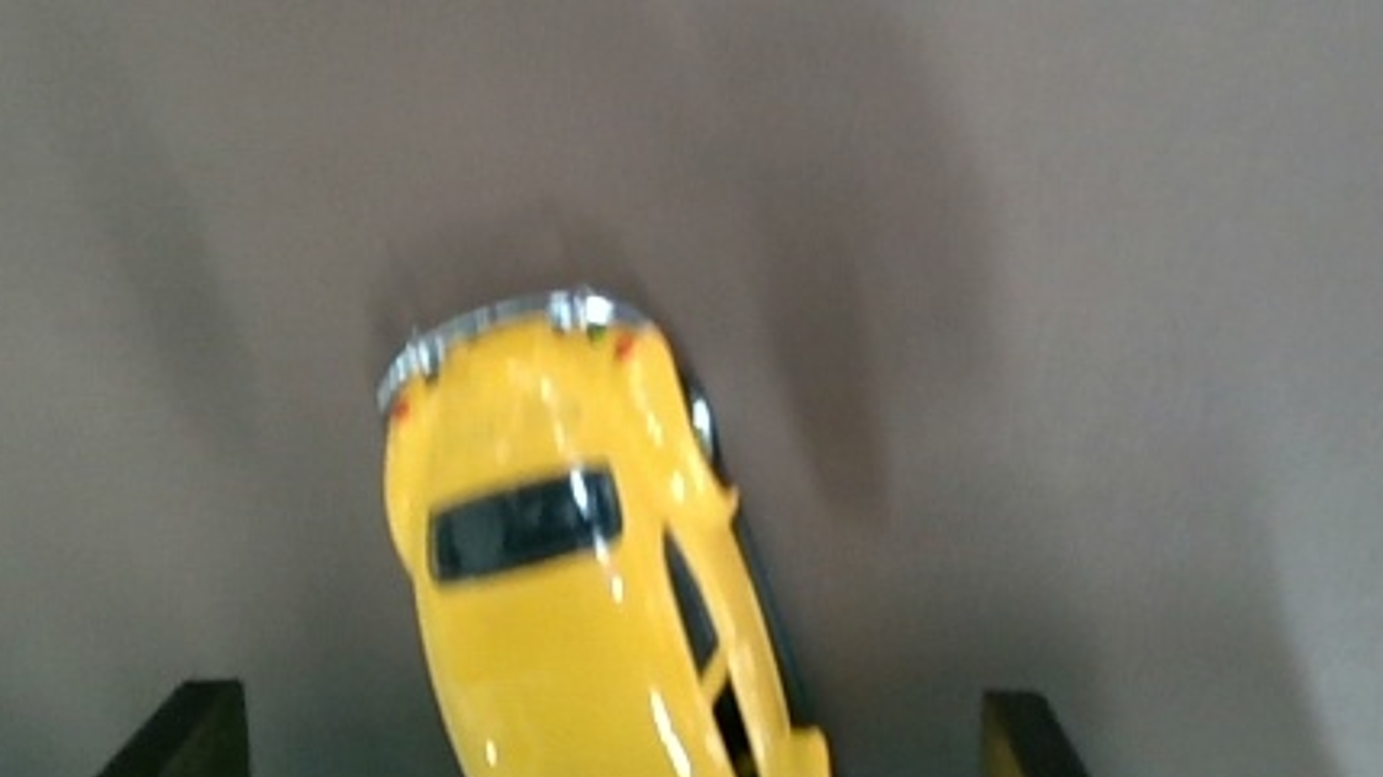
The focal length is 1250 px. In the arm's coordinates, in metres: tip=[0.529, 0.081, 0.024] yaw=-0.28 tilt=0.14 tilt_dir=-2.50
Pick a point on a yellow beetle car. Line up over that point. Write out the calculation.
Yellow beetle car: pixel (604, 678)
Going straight down, the gripper lands at: (625, 717)
Offset right in the picture ≈ 0.000 m
Offset up in the picture ≈ 0.012 m
Picture right, in the arm's axes = (cos(yaw), sin(yaw)) = (cos(-0.28), sin(-0.28)) = (0.961, -0.276)
Picture up, in the arm's axes = (-sin(yaw), cos(yaw)) = (0.276, 0.961)
Move = offset right × picture right + offset up × picture up = 0.000 × (0.961, -0.276) + 0.012 × (0.276, 0.961) = (0.003, 0.012) m
New position = tip + move = (0.529, 0.081) + (0.003, 0.012) = (0.532, 0.093) m
Distance to move = √(0.003² + 0.012²) = 0.012 m
Lined up already (within 0.02 m)? 0.012 < 0.02, so yes
